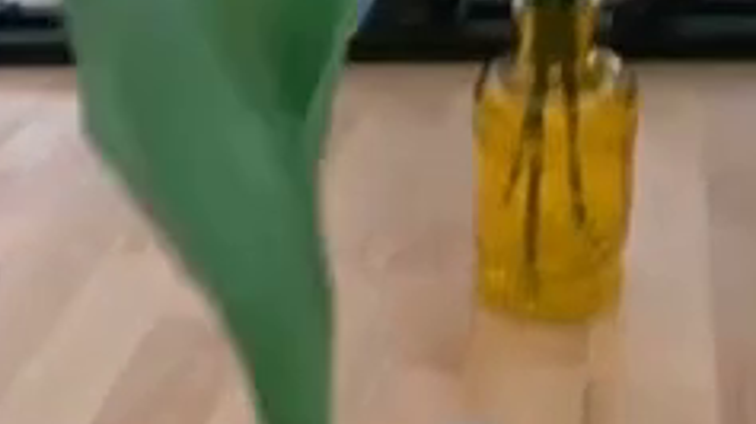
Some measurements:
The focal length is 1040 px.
- Along its longest axis, how long is the yellow vase seen at (556,138)? Measure in meters.
- 0.125 m
- how wide would u say the yellow vase seen at (556,138) is
Measure in meters.
- 0.060 m
- Depth reading at the long smooth leaf seen at (196,141)? Measure in meters.
- 0.109 m
- From this vantage point, how far off is the yellow vase seen at (556,138)? Measure in meters.
- 0.388 m
- Give me the direct distance from the yellow vase seen at (556,138) to the long smooth leaf seen at (196,141). Measure in meters.
- 0.306 m
